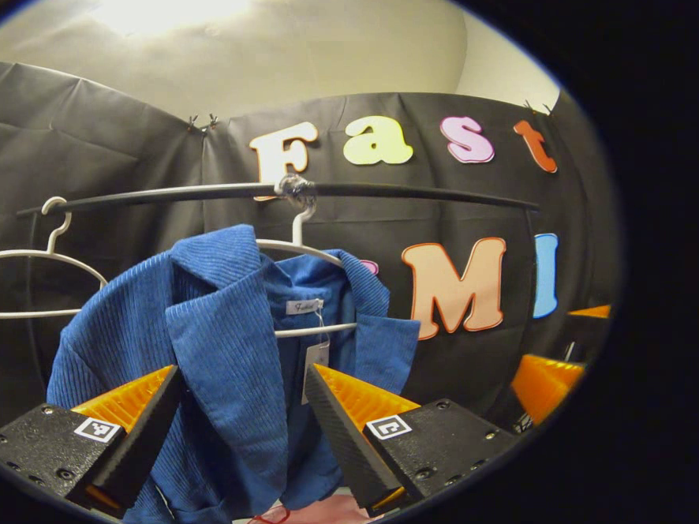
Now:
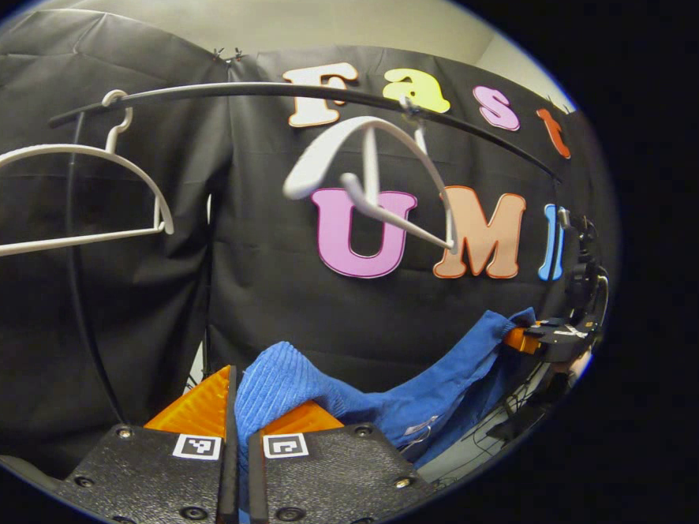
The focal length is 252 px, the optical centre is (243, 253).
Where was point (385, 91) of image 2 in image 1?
[343, 150]
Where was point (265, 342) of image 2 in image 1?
hidden
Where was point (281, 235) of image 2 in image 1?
hidden
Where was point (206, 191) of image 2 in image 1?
hidden
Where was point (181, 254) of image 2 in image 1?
hidden
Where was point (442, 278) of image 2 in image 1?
[415, 341]
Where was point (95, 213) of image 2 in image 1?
[70, 286]
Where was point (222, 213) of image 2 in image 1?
hidden
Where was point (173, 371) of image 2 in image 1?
hidden
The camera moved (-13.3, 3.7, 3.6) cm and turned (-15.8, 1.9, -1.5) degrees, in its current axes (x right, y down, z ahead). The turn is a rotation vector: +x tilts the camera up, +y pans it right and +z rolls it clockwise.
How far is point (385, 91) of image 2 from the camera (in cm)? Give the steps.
In image 1: (343, 150)
Lens distortion: too large to triangulate
Depth by eye ≈ 55.3 cm
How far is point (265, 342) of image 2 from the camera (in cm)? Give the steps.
In image 1: hidden, so can't triangulate
Depth by eye ≈ 86.3 cm
